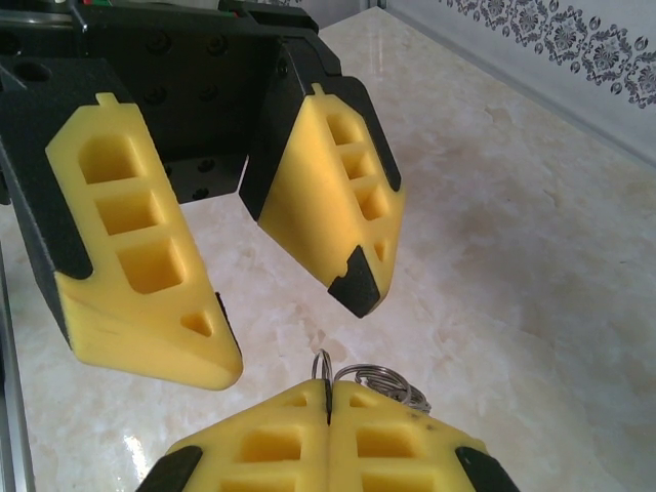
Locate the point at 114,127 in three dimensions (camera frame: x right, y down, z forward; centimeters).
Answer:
(-4.4, -2.5, 8.3)

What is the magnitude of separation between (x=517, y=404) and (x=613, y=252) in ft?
0.651

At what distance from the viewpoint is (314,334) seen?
397 mm

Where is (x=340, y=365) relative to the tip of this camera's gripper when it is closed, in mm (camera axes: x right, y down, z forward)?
(11, 72, 284)

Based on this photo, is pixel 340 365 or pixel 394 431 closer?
pixel 394 431

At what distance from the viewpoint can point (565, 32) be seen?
509 mm

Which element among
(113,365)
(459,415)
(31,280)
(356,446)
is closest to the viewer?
(356,446)

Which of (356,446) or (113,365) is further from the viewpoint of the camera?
(113,365)

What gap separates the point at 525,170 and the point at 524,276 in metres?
0.151

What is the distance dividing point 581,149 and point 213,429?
0.565 meters

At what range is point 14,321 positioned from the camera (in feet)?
1.445

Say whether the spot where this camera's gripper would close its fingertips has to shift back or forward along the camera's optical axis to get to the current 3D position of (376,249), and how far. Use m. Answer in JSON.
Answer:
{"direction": "forward", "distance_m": 0.024}

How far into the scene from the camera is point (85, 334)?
0.077 metres

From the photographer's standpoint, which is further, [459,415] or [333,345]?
[333,345]

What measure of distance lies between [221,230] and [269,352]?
0.555 feet

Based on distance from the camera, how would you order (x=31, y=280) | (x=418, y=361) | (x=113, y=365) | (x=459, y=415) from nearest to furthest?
(x=113, y=365)
(x=459, y=415)
(x=418, y=361)
(x=31, y=280)

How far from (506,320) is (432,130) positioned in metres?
0.280

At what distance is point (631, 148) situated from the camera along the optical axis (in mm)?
501

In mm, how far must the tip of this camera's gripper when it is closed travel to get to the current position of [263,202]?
81

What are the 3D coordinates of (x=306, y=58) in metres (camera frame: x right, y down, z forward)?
(-0.006, -0.058, 0.121)

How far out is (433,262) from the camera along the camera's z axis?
42.9 cm

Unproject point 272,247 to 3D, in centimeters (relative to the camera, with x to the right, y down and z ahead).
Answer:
(-6.4, -0.3, 46.1)

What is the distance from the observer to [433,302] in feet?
1.322

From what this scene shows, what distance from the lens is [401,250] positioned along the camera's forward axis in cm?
44.1

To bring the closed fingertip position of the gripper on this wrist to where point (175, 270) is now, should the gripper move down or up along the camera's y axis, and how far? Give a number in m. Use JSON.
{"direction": "up", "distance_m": 0.031}

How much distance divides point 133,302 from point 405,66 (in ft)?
2.141

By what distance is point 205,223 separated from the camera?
19.37 inches
